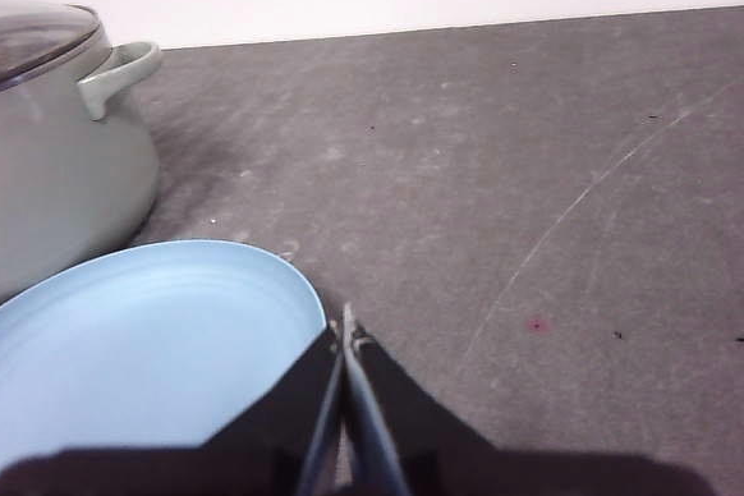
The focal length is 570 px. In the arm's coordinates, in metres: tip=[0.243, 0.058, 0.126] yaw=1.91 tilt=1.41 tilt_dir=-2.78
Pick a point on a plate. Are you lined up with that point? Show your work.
Plate: pixel (146, 345)
Where the gripper would land if lowered vertically: below the picture
Gap right in the picture ≈ -0.117 m
Gap up in the picture ≈ 0.130 m
Picture right, in the arm's axes = (cos(yaw), sin(yaw)) = (cos(1.91), sin(1.91)) = (-0.333, 0.943)
Picture up, in the arm's axes = (-sin(yaw), cos(yaw)) = (-0.943, -0.333)
Move = gap right * picture right + gap up * picture up = -0.117 * (-0.333, 0.943) + 0.130 * (-0.943, -0.333) = (-0.084, -0.154) m
Goal = tip + move = (0.243, 0.058) + (-0.084, -0.154) = (0.159, -0.096) m
Length of the move = sqrt((-0.084)^2 + (-0.154)^2) = 0.175 m
Lined up (within 0.02 m)? 0.175 >= 0.02, so no
